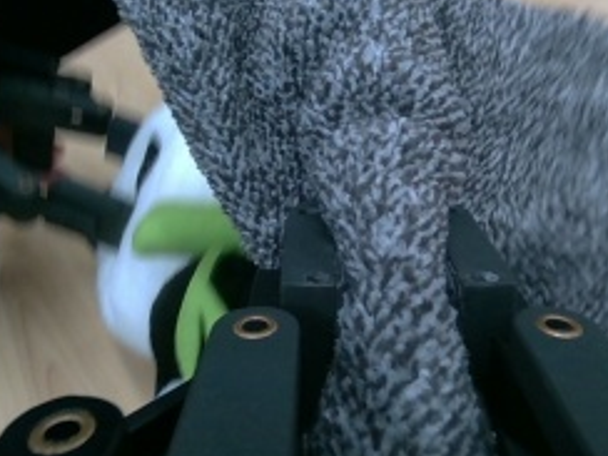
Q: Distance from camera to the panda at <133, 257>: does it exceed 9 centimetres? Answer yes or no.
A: yes
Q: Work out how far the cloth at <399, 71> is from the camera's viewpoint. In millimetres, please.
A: 93 millimetres
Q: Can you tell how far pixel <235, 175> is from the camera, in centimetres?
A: 10.5 centimetres
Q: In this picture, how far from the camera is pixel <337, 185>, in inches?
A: 3.5 inches
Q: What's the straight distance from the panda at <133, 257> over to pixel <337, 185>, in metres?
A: 0.129 metres
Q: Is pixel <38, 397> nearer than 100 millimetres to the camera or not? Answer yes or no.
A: no
